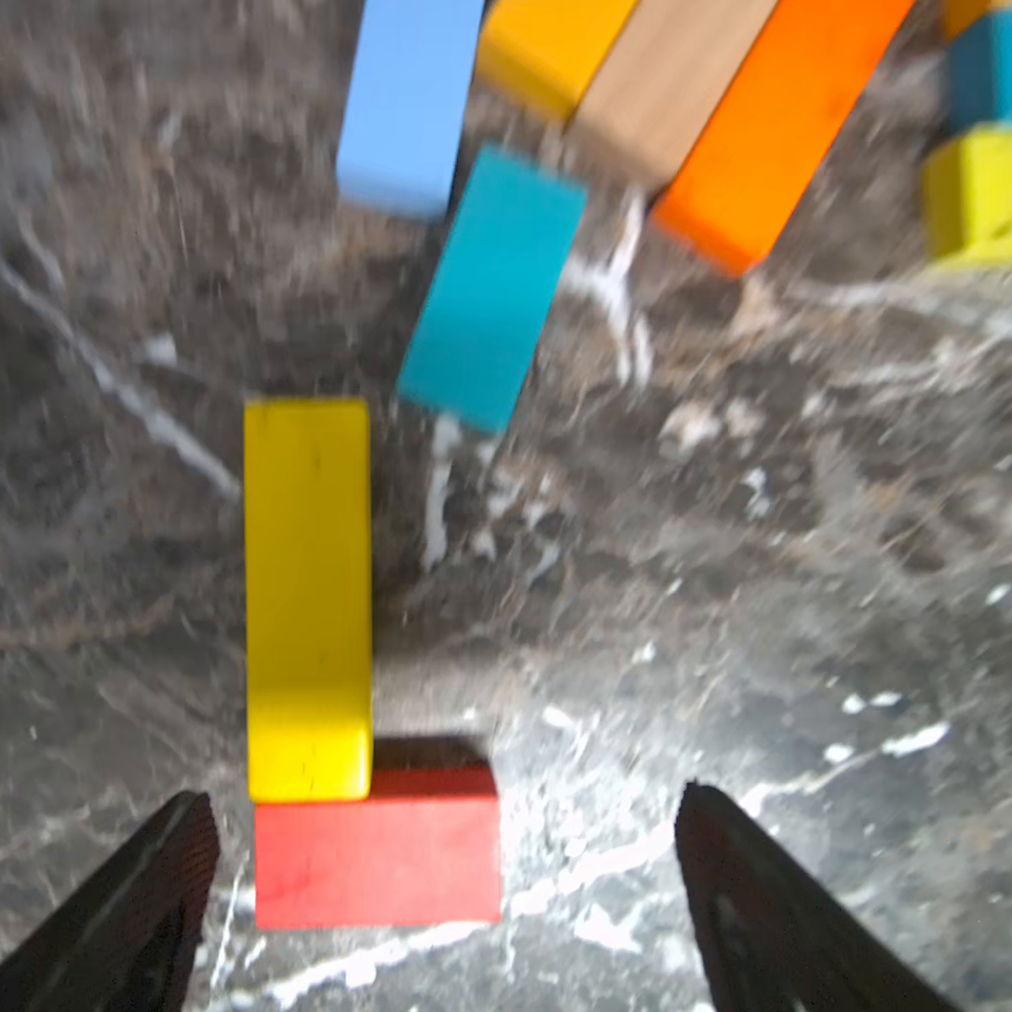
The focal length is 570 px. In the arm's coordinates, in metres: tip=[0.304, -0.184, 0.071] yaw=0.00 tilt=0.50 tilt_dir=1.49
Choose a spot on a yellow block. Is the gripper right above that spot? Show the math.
Yellow block: at (308, 595)
Going straight down, the gripper lands at: (428, 698)
Offset right in the picture: about -0.030 m
Offset up in the picture: about 0.028 m
Picture right, in the arm's axes = (cos(yaw), sin(yaw)) = (cos(0.00), sin(0.00)) = (1.000, 0.000)
Picture up, in the arm's axes = (-sin(yaw), cos(yaw)) = (0.000, 1.000)
Move = offset right * picture right + offset up * picture up = -0.030 * (1.000, 0.000) + 0.028 * (0.000, 1.000) = (-0.030, 0.028) m
Goal = tip + move = (0.304, -0.184) + (-0.030, 0.028) = (0.274, -0.156) m
Distance to move = sqrt((-0.030)^2 + 0.028^2) = 0.041 m
Lined up (within 0.02 m)? 0.041 >= 0.02, so no
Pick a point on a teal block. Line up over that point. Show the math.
Teal block: at (491, 290)
Going straight down, the gripper lands at: (428, 698)
Offset right in the picture: about 0.015 m
Offset up in the picture: about 0.098 m
Picture right, in the arm's axes = (cos(yaw), sin(yaw)) = (cos(0.00), sin(0.00)) = (1.000, 0.000)
Picture up, in the arm's axes = (-sin(yaw), cos(yaw)) = (0.000, 1.000)
Move = offset right * picture right + offset up * picture up = 0.015 * (1.000, 0.000) + 0.098 * (0.000, 1.000) = (0.015, 0.098) m
Goal = tip + move = (0.304, -0.184) + (0.015, 0.098) = (0.319, -0.086) m
Distance to move = sqrt(0.015^2 + 0.098^2) = 0.099 m
Lined up before moving (within 0.02 m)? 0.099 >= 0.02, so no
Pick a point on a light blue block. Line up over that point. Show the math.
Light blue block: at (408, 96)
Going straight down, the gripper lands at: (428, 698)
Offset right in the picture: about -0.005 m
Offset up in the picture: about 0.142 m
Picture right, in the arm's axes = (cos(yaw), sin(yaw)) = (cos(0.00), sin(0.00)) = (1.000, 0.000)
Picture up, in the arm's axes = (-sin(yaw), cos(yaw)) = (0.000, 1.000)
Move = offset right * picture right + offset up * picture up = -0.005 * (1.000, 0.000) + 0.142 * (0.000, 1.000) = (-0.005, 0.142) m
Goal = tip + move = (0.304, -0.184) + (-0.005, 0.142) = (0.299, -0.042) m
Distance to move = sqrt((-0.005)^2 + 0.142^2) = 0.142 m
Lined up before moving (within 0.02 m)? 0.142 >= 0.02, so no
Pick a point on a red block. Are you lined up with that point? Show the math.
Red block: at (377, 862)
Going straight down, the gripper lands at: (428, 698)
Offset right in the picture: about -0.013 m
Offset up in the picture: about -0.032 m
Picture right, in the arm's axes = (cos(yaw), sin(yaw)) = (cos(0.00), sin(0.00)) = (1.000, 0.000)
Picture up, in the arm's axes = (-sin(yaw), cos(yaw)) = (0.000, 1.000)
Move = offset right * picture right + offset up * picture up = -0.013 * (1.000, 0.000) + (-0.032) * (0.000, 1.000) = (-0.013, -0.032) m
Goal = tip + move = (0.304, -0.184) + (-0.013, -0.032) = (0.291, -0.216) m
Distance to move = sqrt((-0.013)^2 + (-0.032)^2) = 0.035 m
Lined up (within 0.02 m)? 0.035 >= 0.02, so no
